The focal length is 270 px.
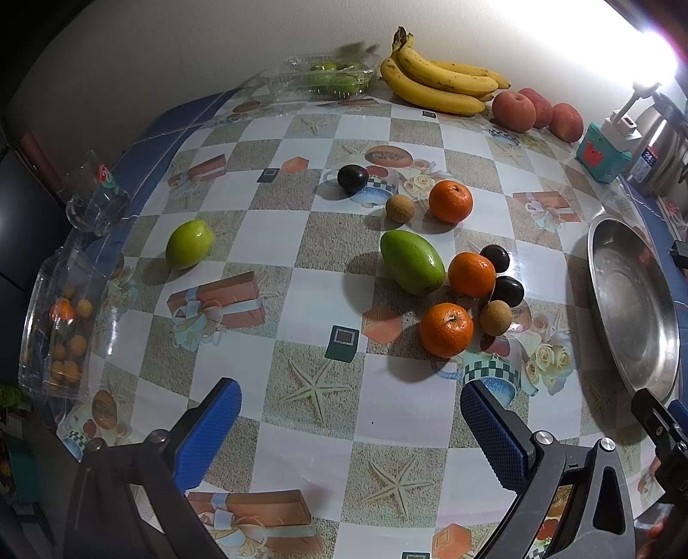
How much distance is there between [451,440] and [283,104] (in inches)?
19.05

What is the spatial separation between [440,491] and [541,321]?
0.524 ft

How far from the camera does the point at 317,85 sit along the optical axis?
0.310 meters

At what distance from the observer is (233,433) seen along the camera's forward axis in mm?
164

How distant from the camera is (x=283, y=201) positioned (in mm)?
243

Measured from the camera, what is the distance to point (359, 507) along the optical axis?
14.1 cm

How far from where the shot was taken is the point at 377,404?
0.169 m

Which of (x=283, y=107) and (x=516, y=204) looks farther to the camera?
(x=283, y=107)

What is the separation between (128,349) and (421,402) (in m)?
0.269

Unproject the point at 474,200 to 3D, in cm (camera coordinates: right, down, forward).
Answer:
(12.9, -10.5, 23.4)

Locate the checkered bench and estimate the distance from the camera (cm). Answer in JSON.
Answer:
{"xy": [301, 258], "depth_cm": 21.6}

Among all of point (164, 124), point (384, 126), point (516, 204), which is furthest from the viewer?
point (164, 124)

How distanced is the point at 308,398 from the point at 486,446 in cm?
12.4

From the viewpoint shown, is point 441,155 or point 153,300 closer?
point 153,300

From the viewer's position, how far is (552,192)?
239 mm

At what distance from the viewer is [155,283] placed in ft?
0.711

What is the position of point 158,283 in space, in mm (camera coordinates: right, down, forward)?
(-191, -19, 216)

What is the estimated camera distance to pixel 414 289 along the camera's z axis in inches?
7.10
